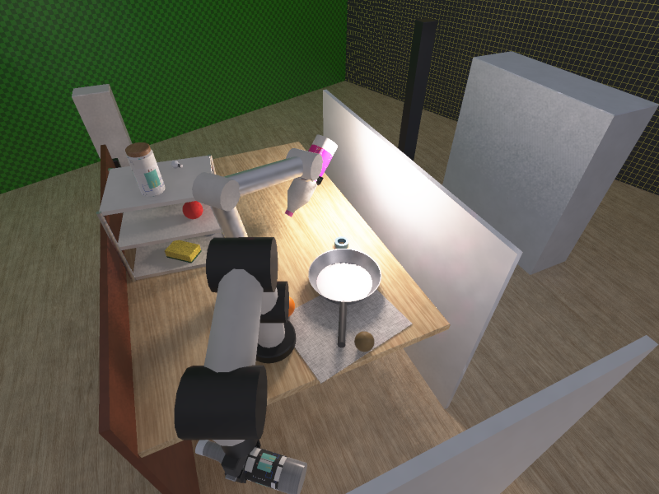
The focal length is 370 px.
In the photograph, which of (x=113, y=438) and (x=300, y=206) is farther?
(x=300, y=206)

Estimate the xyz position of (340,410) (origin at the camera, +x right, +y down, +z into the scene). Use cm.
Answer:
(4.9, 71.9, 164.6)

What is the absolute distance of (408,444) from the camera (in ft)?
5.062

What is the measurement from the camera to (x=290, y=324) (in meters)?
1.091

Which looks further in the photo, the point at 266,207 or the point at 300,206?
the point at 266,207

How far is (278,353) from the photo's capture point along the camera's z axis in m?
1.021

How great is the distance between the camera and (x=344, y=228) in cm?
147.4

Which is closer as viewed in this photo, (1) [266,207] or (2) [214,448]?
(2) [214,448]

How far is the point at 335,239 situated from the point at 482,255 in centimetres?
51.5

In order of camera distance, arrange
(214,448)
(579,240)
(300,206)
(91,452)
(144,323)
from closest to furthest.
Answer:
(214,448), (144,323), (300,206), (91,452), (579,240)

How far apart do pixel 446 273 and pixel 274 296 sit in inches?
28.26

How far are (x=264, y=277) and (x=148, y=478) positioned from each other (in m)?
0.675

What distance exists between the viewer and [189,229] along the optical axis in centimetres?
123.4

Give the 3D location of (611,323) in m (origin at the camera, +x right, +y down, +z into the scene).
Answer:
(1.496, 0.408, 1.984)

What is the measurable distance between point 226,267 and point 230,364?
0.178 metres

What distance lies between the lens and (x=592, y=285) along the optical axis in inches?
86.05

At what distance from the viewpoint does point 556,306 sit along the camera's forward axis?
2069mm

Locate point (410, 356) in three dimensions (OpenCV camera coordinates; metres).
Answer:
(0.394, 0.530, 1.818)

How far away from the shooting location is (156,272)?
1.280 meters

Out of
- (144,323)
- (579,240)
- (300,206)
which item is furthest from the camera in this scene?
(579,240)

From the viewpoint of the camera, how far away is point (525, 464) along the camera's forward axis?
3.034ft

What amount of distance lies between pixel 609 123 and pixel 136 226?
1933 mm

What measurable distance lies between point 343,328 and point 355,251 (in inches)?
13.61
